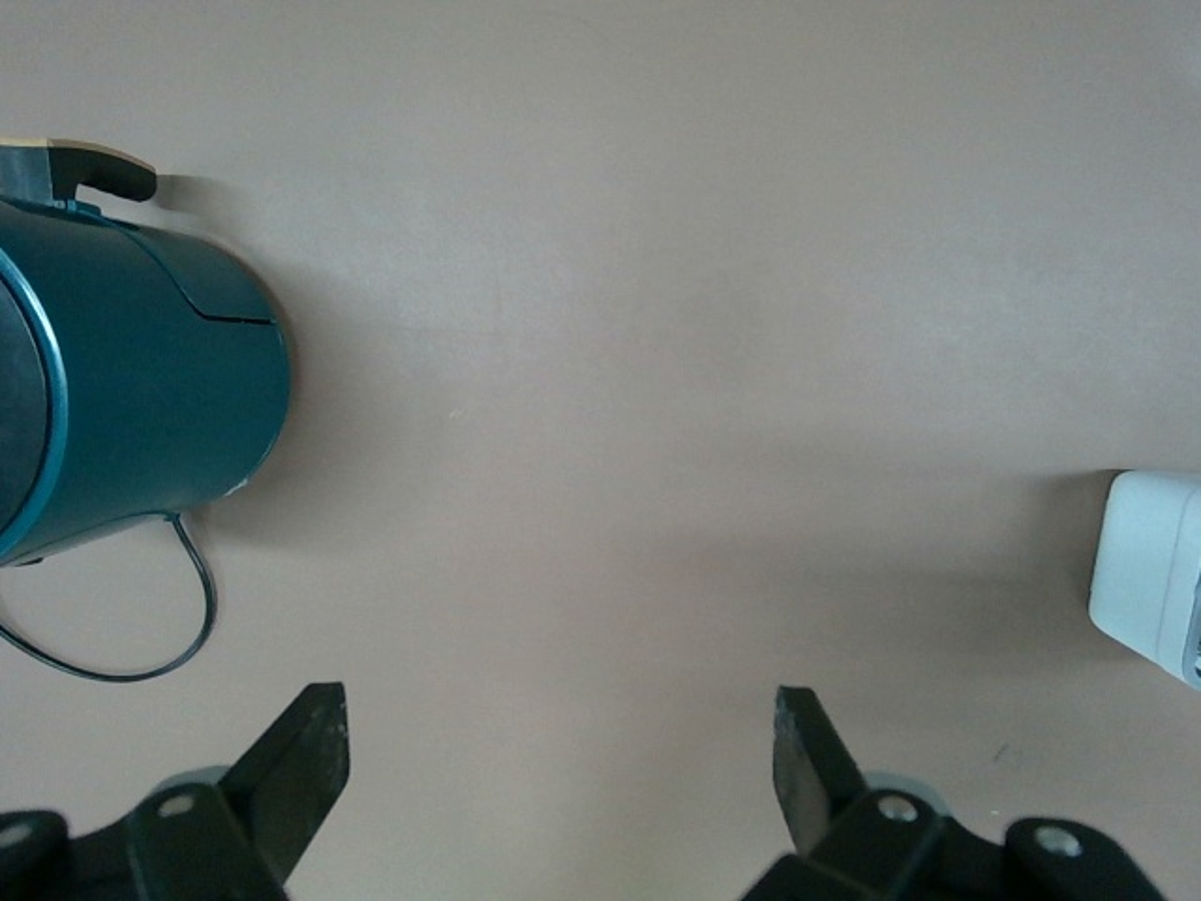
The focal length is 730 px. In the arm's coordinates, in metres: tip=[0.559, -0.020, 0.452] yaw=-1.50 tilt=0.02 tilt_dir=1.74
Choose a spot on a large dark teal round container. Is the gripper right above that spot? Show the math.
Large dark teal round container: at (143, 357)
Going straight down, the gripper lands at: (604, 483)
Gap right in the image ≈ -0.264 m
Gap up in the image ≈ 0.103 m
Image right, in the arm's axes = (cos(yaw), sin(yaw)) = (cos(-1.50), sin(-1.50)) = (0.071, -0.997)
Image up, in the arm's axes = (-sin(yaw), cos(yaw)) = (0.997, 0.071)
Move = gap right * image right + gap up * image up = -0.264 * (0.071, -0.997) + 0.103 * (0.997, 0.071) = (0.084, 0.271) m
New position = tip + move = (0.559, -0.020) + (0.084, 0.271) = (0.643, 0.251) m
Distance to move = sqrt(0.084^2 + 0.271^2) = 0.284 m
Lined up (within 0.02 m)? 0.284 >= 0.02, so no
